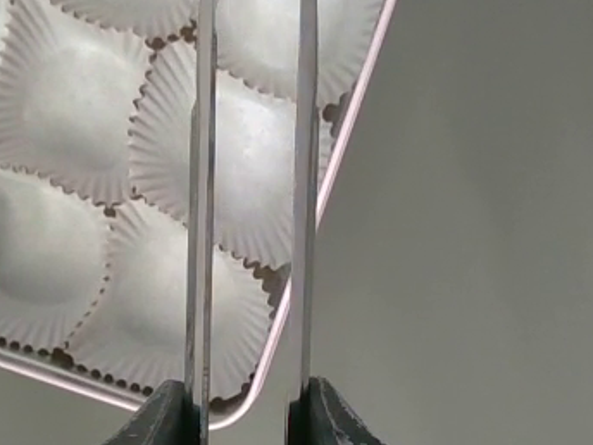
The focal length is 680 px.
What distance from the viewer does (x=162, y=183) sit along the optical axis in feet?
0.795

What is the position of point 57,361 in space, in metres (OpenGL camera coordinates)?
(-0.086, -0.050, -0.236)

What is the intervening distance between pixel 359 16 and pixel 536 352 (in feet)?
0.502

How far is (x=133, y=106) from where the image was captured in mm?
243

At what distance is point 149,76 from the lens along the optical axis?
24.2cm

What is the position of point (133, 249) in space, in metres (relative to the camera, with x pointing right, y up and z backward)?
(-0.061, -0.010, -0.250)

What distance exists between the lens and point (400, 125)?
27.7 centimetres

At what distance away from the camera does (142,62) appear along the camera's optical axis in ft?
0.796

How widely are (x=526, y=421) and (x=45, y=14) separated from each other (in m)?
0.247

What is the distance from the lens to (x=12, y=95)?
242 mm

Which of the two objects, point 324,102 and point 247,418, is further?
point 247,418

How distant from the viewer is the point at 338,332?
0.281 meters

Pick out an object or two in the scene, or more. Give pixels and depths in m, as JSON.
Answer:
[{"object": "corner cup", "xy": [345, 0], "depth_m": 0.248}]

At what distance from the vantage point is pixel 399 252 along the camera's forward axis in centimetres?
28.0

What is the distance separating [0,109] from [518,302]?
21.4 centimetres

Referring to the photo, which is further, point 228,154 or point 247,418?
point 247,418

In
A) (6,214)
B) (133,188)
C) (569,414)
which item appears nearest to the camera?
(133,188)
